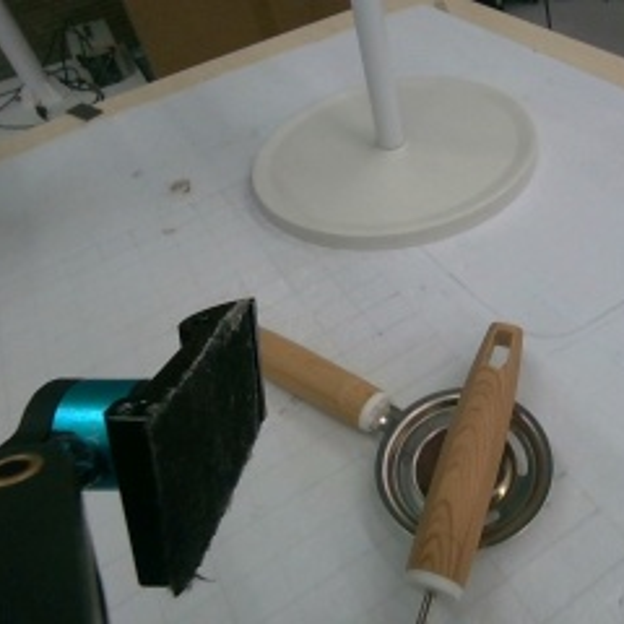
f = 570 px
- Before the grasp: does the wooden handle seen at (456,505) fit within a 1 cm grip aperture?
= no
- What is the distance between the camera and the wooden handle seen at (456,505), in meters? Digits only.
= 0.199
